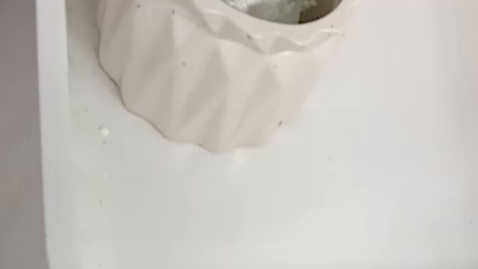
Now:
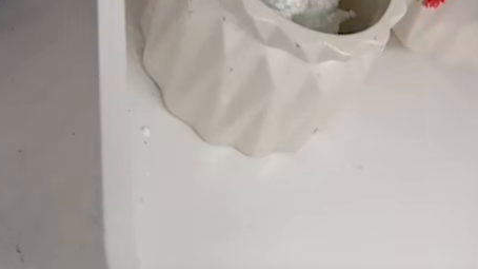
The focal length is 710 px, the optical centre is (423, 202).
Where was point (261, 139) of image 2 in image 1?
[223, 135]
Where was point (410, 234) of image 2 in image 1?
[383, 225]
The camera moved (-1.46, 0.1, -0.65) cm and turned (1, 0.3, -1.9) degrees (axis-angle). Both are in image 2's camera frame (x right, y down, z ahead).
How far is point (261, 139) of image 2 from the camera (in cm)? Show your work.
Same point in image 1: (223, 135)
Lens distortion: small
Without the rotation = (223, 135) rotated by (-1, -0.3, 1.9) degrees = (221, 141)
Parallax in x = 221 - 261 = -40 px
Pixels from centre = 221 - 423 = -202 px
Depth = (focal length · move right - pixels from centre · move ahead) / parallax = (710 · (-1.46) - (-202) · (-0.65)) / (-40) = (-1036.6 - 131.3) / (-40) = -1167.9 / (-40) = 29.2 cm
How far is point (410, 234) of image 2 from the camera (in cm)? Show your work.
Same point in image 1: (383, 225)
Lens distortion: small
Without the rotation = (383, 225) rotated by (-1, -0.3, 1.9) degrees = (378, 236)
Parallax in x = 378 - 410 = -32 px
Pixels from centre = 378 - 423 = -45 px
Depth = (focal length · move right - pixels from centre · move ahead) / parallax = (710 · (-1.46) - (-45) · (-0.65)) / (-32) = (-1036.6 - 29.25) / (-32) = -1065.85 / (-32) = 33.3 cm
